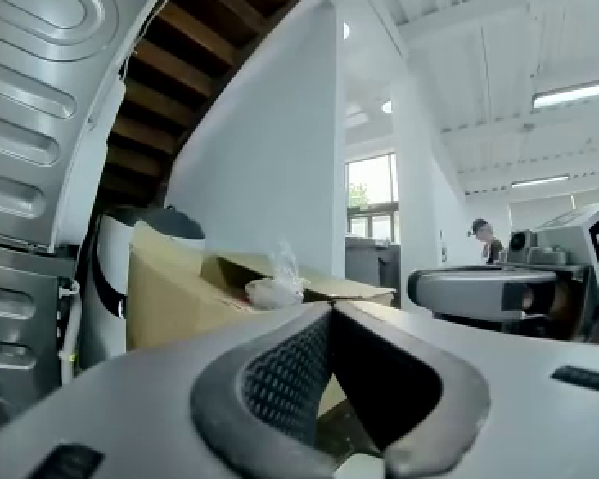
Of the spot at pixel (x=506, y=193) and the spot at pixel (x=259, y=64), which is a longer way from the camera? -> the spot at pixel (x=506, y=193)
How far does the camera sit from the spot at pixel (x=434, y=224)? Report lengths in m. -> approx. 1.45 m
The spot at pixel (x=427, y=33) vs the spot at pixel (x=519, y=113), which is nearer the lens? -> the spot at pixel (x=427, y=33)
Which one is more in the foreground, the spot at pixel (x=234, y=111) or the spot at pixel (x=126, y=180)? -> the spot at pixel (x=234, y=111)
